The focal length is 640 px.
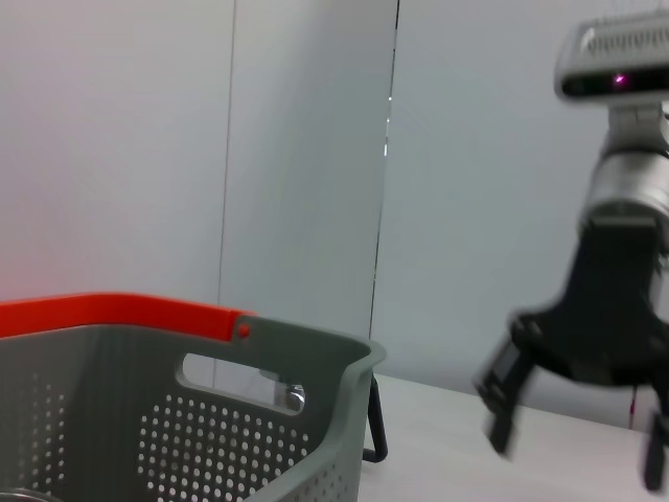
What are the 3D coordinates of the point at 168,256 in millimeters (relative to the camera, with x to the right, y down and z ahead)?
(-148, 1, 597)

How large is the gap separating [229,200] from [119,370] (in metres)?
0.24

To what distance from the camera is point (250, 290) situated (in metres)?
0.72

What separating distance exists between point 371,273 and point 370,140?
0.21 metres

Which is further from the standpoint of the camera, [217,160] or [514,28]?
[514,28]

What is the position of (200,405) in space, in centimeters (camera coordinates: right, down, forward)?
(-9.4, 11.1, 47.4)

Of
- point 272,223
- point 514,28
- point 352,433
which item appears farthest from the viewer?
point 514,28

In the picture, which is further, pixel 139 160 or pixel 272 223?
pixel 272 223

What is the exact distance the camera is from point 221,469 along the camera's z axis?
46.7 centimetres

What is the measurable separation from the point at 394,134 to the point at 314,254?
0.867ft

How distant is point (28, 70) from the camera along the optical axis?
452mm

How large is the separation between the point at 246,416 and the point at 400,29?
2.345 ft

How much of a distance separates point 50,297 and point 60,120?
0.433ft

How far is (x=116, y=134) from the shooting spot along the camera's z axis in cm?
52.7

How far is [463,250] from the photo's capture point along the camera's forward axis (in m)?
0.96

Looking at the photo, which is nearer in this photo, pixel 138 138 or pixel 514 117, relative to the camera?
pixel 138 138

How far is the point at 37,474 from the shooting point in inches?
17.95

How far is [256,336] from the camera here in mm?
453

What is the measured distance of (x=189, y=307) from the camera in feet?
1.57

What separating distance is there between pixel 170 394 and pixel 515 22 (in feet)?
2.39

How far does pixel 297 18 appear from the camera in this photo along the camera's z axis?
2.468ft

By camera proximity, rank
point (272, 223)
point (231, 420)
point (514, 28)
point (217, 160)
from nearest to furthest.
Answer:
point (231, 420) → point (217, 160) → point (272, 223) → point (514, 28)

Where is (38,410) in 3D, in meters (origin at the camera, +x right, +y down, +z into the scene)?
(-0.203, 0.109, 0.453)
